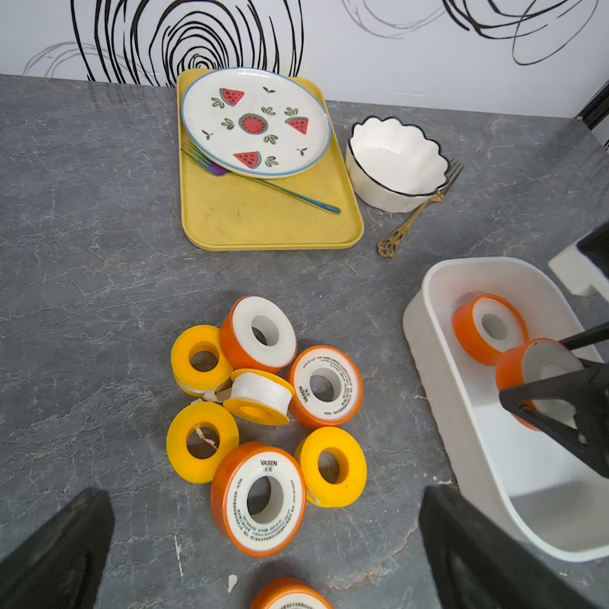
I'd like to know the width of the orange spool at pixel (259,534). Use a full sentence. The width of the orange spool at pixel (259,534) is 7.5 cm.
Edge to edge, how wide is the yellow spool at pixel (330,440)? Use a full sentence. The true width of the yellow spool at pixel (330,440) is 5.6 cm.
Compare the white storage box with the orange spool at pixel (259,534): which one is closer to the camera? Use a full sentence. Depth-wise, of the white storage box and the orange spool at pixel (259,534), the nearer is the orange spool.
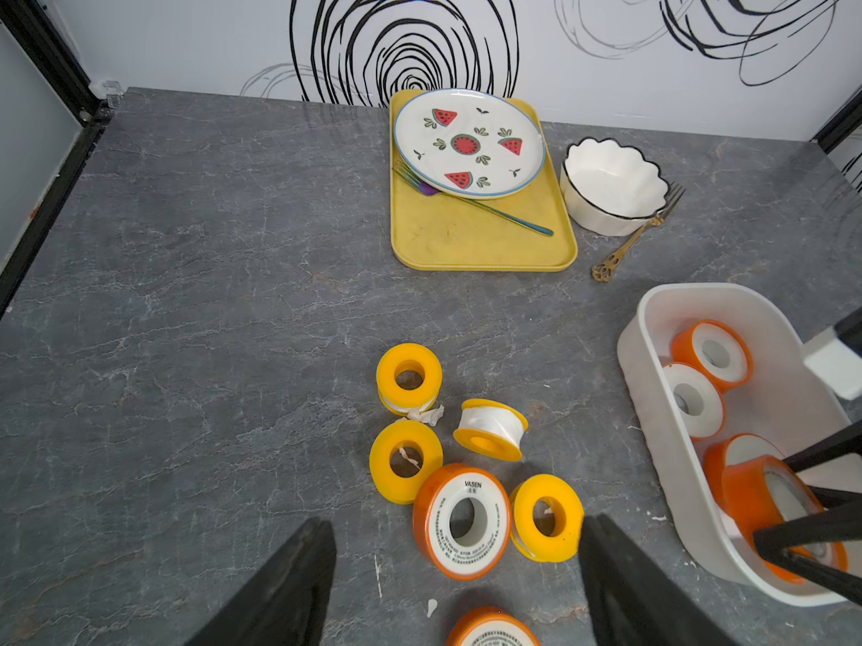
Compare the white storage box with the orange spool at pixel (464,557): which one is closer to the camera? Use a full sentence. Depth-wise, of the white storage box and the orange spool at pixel (464,557), the nearer is the orange spool.
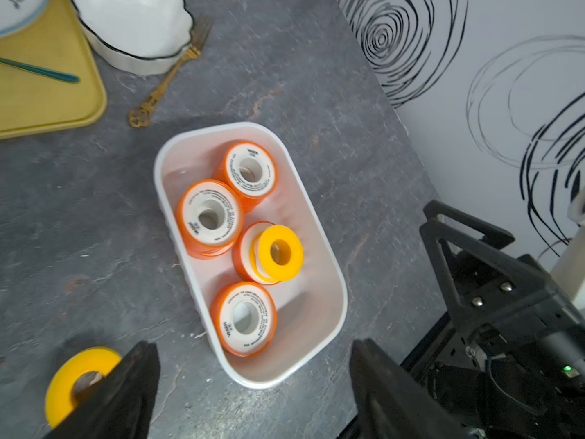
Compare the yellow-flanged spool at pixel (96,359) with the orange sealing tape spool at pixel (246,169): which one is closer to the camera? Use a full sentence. Depth-wise, of the yellow-flanged spool at pixel (96,359) and the orange sealing tape spool at pixel (246,169), the nearer is the yellow-flanged spool.
